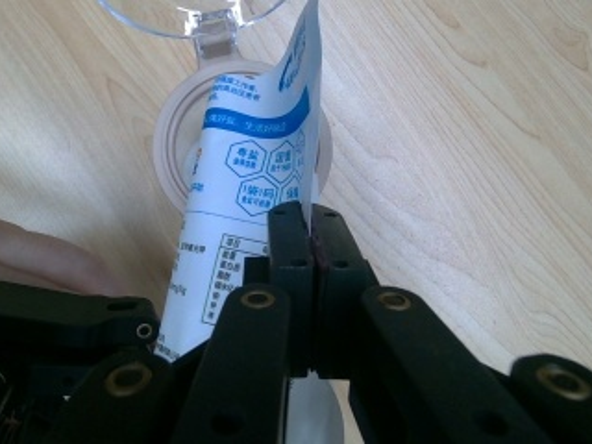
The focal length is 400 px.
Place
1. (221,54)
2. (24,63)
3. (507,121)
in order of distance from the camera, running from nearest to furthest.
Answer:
(221,54)
(24,63)
(507,121)

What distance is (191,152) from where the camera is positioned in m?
0.175

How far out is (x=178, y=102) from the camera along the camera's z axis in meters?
0.171

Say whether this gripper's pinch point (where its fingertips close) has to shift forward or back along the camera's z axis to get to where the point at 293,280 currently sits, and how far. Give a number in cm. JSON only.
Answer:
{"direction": "back", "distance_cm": 3.2}

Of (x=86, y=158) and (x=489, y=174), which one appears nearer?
(x=86, y=158)

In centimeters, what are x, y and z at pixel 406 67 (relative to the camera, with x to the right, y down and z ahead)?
(7.6, -10.8, 28.5)

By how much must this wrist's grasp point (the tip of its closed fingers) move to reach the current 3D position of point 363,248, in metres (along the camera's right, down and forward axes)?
(0.044, 0.012, 0.162)

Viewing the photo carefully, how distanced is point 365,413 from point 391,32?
274 mm

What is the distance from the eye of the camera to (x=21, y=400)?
0.108 metres

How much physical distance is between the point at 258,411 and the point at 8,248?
155 millimetres

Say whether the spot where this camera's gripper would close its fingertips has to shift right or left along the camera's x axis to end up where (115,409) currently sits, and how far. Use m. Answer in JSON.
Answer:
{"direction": "left", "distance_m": 0.024}

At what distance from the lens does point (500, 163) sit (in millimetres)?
291

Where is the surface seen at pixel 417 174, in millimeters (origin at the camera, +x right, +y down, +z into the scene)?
(82, -32, 282)

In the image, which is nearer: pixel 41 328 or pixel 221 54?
pixel 41 328

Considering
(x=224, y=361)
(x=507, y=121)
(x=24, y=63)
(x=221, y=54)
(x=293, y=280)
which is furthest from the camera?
(x=507, y=121)

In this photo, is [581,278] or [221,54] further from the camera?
[581,278]

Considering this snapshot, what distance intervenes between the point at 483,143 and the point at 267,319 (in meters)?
0.270

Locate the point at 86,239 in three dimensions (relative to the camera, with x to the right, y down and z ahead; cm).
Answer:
(-13.5, 1.1, 24.9)

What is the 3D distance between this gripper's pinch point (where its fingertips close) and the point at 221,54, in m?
0.105

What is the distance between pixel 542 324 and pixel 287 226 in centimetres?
26.6

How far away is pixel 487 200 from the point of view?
0.289m

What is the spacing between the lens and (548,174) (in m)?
0.296

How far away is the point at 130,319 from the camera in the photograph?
0.108 metres

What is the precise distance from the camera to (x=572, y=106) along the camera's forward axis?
30.1 centimetres

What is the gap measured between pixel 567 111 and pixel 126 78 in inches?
12.15

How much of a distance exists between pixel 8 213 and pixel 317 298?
24.8cm

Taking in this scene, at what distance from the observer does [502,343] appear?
11.22 inches
